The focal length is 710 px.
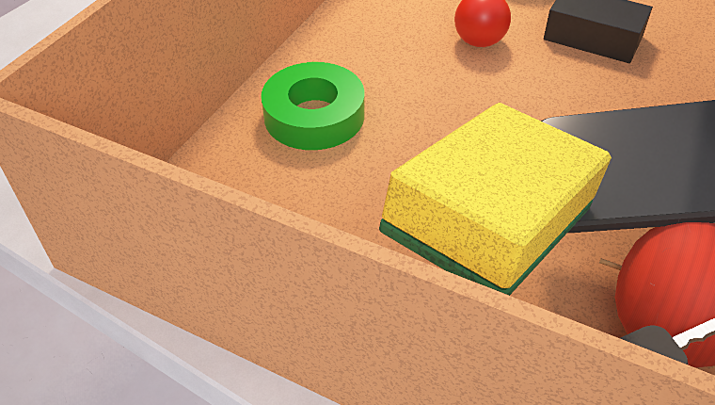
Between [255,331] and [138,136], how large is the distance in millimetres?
151

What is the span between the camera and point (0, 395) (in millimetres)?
1289

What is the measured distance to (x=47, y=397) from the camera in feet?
4.215

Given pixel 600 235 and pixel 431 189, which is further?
pixel 600 235

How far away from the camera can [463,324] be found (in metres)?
0.243

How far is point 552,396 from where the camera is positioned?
0.247 metres

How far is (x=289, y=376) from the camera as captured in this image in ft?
1.118

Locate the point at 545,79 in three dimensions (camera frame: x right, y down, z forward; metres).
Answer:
(0.130, -0.085, 0.494)

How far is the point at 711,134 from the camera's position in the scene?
0.347 metres

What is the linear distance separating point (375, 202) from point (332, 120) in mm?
61

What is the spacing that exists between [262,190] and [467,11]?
7.73 inches

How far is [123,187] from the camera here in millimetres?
290

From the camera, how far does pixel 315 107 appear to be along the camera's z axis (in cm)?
47.6

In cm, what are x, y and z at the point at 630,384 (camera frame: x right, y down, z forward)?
(8.5, 5.7, 22.2)

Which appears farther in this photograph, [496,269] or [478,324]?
[496,269]

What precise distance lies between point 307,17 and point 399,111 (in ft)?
0.425

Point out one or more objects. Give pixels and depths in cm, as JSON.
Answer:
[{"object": "block", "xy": [597, 24], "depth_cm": 49.7}, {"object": "sponge", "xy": [493, 196], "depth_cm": 27.5}, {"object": "ball", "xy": [483, 18], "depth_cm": 49.1}]
